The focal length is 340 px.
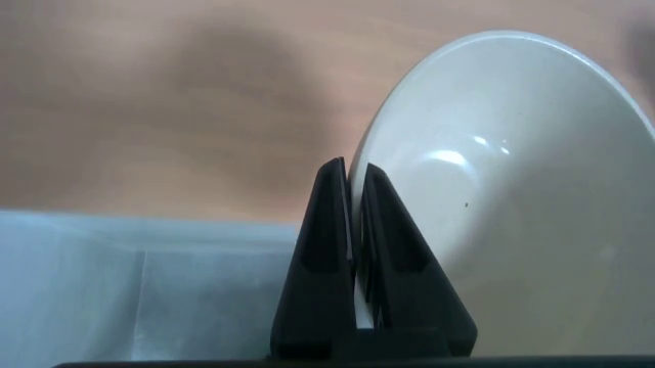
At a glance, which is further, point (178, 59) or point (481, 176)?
point (178, 59)

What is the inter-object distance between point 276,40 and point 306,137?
102 millimetres

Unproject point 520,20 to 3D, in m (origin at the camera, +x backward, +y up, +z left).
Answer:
(-0.420, 0.213, -0.244)

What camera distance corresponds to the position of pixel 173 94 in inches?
11.54

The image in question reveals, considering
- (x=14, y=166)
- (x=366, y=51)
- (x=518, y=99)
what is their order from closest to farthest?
1. (x=518, y=99)
2. (x=14, y=166)
3. (x=366, y=51)

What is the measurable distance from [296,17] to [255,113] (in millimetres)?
112

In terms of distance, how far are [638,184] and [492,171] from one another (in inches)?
2.31

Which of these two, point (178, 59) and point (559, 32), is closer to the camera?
point (178, 59)

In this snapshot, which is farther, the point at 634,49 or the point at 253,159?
the point at 634,49

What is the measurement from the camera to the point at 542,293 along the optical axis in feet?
0.525

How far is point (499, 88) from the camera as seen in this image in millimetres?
149

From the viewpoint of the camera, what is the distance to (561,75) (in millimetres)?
139

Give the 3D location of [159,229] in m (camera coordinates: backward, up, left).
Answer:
(-0.277, -0.034, 0.140)

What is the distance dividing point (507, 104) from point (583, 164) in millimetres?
47

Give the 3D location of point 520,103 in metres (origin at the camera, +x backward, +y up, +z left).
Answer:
(-0.154, 0.040, -0.089)

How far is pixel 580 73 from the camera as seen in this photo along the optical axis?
13.5 centimetres

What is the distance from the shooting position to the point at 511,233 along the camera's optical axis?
0.569 feet

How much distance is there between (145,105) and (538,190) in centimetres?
29.8

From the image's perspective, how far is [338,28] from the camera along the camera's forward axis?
0.347 m

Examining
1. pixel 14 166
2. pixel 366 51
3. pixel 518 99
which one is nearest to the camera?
pixel 518 99

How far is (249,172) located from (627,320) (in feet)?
0.869

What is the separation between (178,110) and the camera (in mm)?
293

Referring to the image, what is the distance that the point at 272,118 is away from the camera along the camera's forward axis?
0.315 m
